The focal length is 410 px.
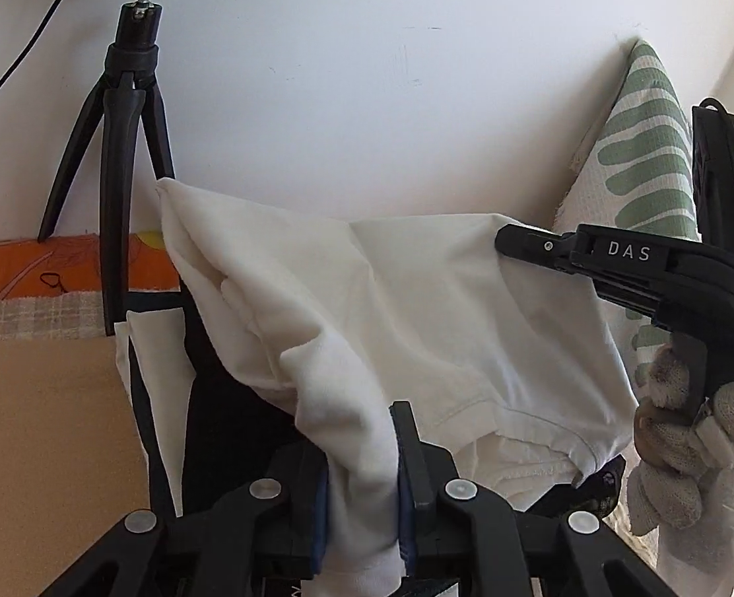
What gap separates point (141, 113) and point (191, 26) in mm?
74

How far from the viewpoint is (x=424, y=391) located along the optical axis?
0.530ft

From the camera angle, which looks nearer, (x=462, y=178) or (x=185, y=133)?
(x=185, y=133)

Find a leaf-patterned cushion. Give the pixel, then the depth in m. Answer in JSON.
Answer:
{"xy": [645, 158], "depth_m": 0.427}

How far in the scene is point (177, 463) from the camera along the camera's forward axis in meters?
0.127

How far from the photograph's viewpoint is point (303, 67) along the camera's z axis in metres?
0.277

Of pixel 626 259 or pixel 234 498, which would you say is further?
pixel 626 259

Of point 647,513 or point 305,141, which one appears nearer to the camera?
point 647,513

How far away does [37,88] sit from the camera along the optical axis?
17.6 cm

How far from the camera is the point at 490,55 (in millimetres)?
342

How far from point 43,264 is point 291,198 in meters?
0.230

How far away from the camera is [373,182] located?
402mm

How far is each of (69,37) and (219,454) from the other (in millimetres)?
265

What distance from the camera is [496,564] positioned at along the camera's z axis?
0.054 metres

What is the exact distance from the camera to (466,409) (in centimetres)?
16.3

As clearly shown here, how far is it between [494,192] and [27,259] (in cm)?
52.4

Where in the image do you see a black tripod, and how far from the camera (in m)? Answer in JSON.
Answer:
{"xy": [125, 164], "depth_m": 0.190}

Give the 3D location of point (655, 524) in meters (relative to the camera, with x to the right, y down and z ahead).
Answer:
(0.142, 0.108, 0.137)

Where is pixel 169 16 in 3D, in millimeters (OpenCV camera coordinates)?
(-128, -188, 197)

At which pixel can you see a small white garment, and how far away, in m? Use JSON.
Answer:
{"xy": [416, 308], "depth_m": 0.186}
